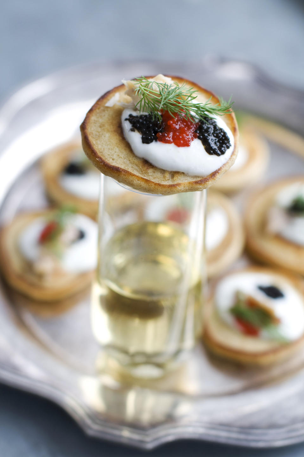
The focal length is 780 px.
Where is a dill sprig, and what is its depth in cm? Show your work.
Location: (175, 101)
Edges: (135, 92), (230, 112)
Apparent span = √((230 - 135)² + (112 - 92)²) = 97 px
True span ≈ 3.8 cm
Depth = focal length × true span / apparent span = 780 × 3.8 / 97 = 30.6 cm
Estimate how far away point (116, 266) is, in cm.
36.6
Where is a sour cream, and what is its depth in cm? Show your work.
Location: (175, 153)
Edges: (125, 139), (226, 162)
Apparent span = √((226 - 125)² + (162 - 139)²) = 104 px
True span ≈ 3.9 cm
Depth = focal length × true span / apparent span = 780 × 3.9 / 104 = 29.2 cm
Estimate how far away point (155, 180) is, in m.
0.292
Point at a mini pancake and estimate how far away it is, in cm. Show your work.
Location: (132, 165)
Edges: (81, 134), (225, 171)
Apparent span = √((225 - 81)² + (171 - 134)²) = 149 px
True span ≈ 5.6 cm
Depth = focal length × true span / apparent span = 780 × 5.6 / 149 = 29.3 cm
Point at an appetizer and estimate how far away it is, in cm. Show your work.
Location: (161, 135)
Edges: (81, 128), (237, 141)
Apparent span = √((237 - 81)² + (141 - 128)²) = 157 px
True span ≈ 6.0 cm
Depth = focal length × true span / apparent span = 780 × 6.0 / 157 = 29.8 cm
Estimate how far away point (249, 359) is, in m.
0.405
